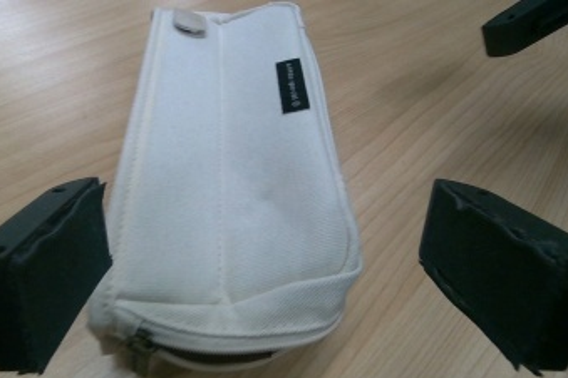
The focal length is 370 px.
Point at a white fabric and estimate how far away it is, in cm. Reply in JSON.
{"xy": [230, 278], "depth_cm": 13.1}
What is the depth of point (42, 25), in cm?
28.5
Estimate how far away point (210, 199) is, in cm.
15.1
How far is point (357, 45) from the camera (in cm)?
31.4
